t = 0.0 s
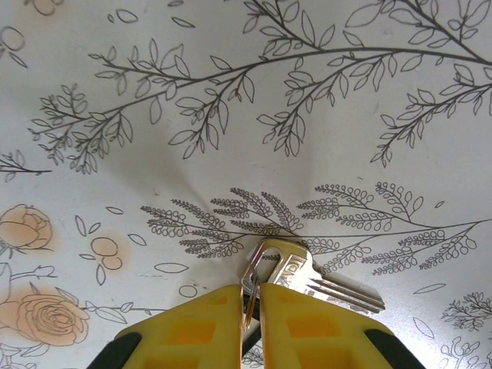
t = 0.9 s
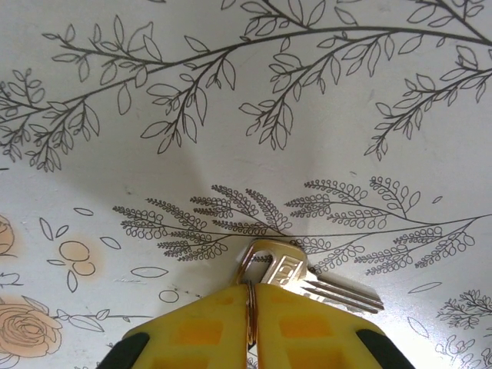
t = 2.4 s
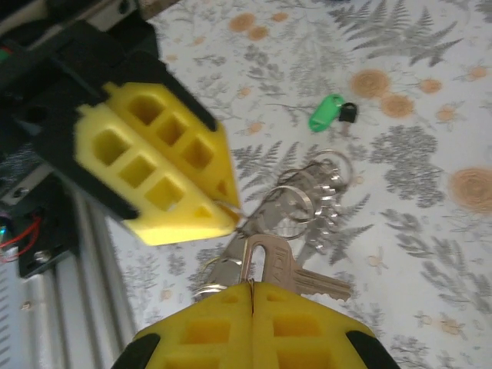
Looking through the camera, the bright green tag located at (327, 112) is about 308 mm away.
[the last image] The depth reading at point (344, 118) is 304 mm.
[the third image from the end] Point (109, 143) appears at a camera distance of 87 mm.
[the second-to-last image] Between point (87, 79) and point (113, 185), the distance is 28 mm.
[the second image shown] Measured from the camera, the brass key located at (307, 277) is 95 mm away.
